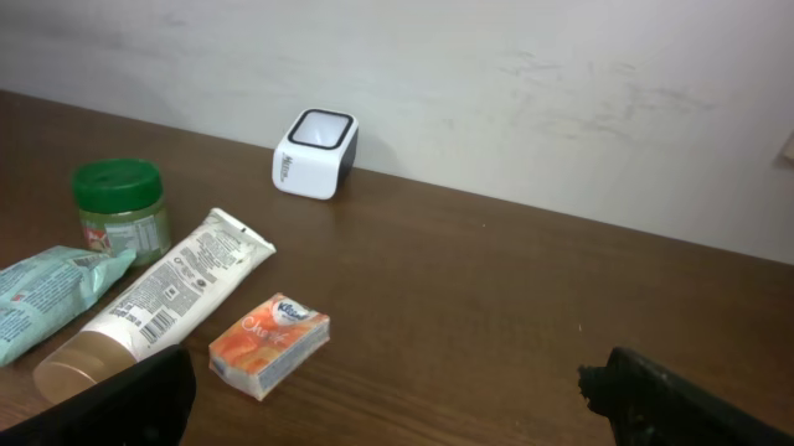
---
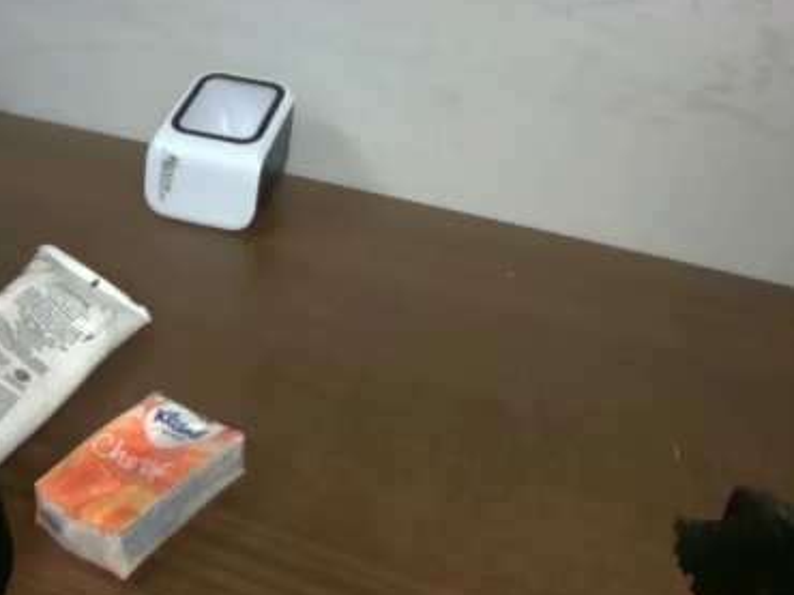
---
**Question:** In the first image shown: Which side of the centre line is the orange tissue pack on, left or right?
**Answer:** Left.

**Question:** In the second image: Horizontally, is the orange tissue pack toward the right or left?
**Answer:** Left.

